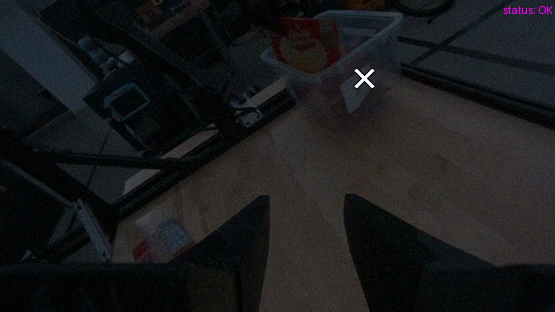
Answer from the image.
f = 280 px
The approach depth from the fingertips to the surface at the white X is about 15 inches.
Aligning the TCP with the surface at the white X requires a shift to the right.
